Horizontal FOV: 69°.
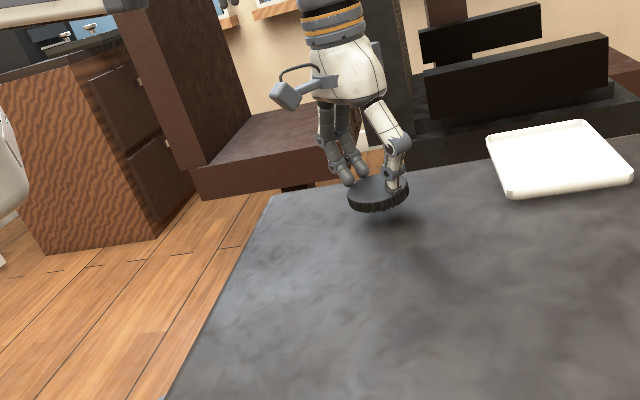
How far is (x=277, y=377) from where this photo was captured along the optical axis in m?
0.361

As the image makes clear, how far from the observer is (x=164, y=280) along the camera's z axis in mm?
2094

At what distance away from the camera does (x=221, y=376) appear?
14.86 inches

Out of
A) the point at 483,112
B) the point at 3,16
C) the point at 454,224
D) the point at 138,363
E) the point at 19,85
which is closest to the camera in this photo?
the point at 3,16

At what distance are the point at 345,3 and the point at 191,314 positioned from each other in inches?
63.59

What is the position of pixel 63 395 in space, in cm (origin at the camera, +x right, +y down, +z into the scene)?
(-88.2, 67.2, 159.2)

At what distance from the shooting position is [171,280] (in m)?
2.077

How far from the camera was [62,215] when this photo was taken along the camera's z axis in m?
2.520

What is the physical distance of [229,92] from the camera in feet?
6.728

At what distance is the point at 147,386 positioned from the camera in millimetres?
1523

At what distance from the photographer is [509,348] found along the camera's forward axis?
32.7cm

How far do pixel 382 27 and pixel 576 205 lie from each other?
2.295 ft

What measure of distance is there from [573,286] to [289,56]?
2494 millimetres

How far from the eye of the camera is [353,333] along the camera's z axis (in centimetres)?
38.1

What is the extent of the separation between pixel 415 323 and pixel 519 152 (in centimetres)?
31.1

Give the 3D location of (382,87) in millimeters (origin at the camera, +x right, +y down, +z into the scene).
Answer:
(59, -106, 438)

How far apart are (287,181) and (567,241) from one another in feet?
4.476

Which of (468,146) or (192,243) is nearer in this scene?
(468,146)

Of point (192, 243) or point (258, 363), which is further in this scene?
point (192, 243)

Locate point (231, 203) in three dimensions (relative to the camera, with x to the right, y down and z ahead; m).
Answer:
(-0.507, 0.020, 2.655)

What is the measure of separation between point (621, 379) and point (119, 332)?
1876 millimetres

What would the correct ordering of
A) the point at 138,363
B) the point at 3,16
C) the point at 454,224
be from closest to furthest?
the point at 3,16 < the point at 454,224 < the point at 138,363

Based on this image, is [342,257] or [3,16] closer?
[3,16]
